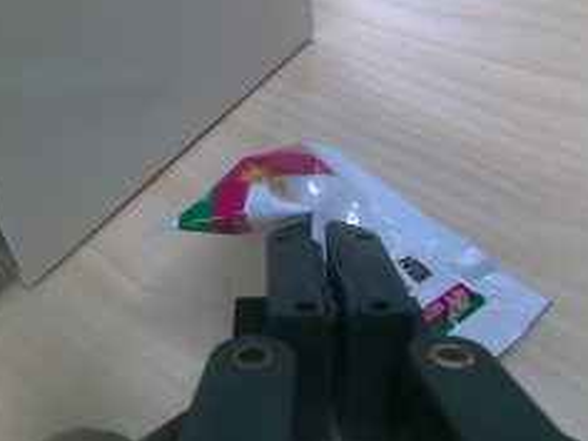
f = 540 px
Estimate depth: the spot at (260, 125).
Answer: ~0.171 metres
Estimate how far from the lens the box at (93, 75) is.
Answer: ~0.129 metres
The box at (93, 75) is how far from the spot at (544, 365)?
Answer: ~0.122 metres
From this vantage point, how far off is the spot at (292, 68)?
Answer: ~0.185 metres
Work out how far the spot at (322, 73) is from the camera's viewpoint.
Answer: ~0.181 metres
